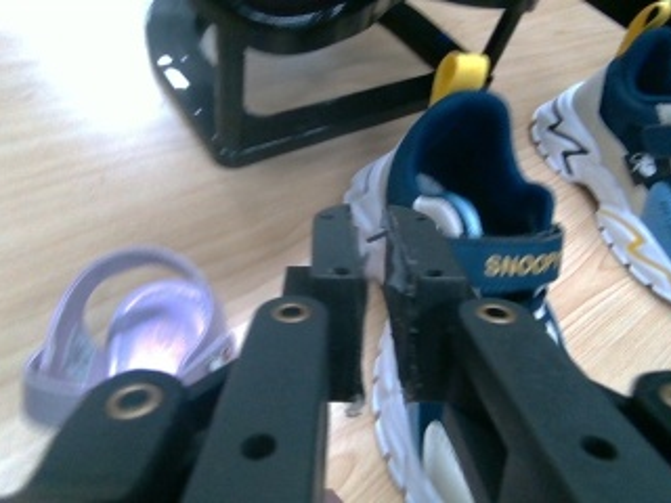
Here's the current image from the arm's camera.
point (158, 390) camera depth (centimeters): 6.2
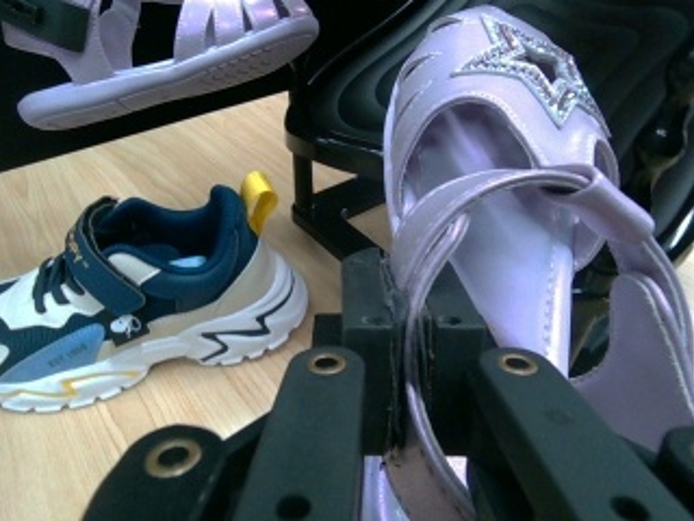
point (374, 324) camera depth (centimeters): 8.0
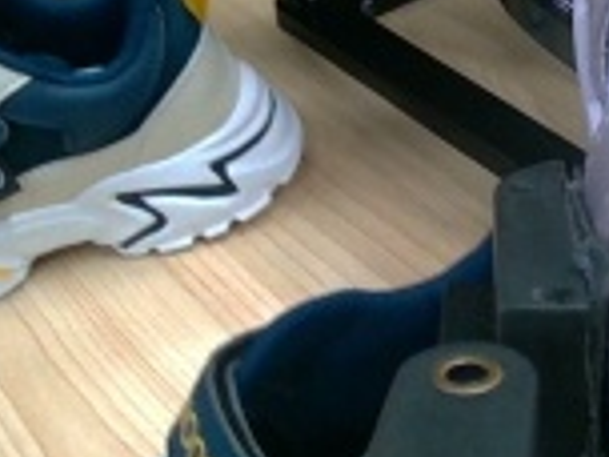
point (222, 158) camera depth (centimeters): 34.2
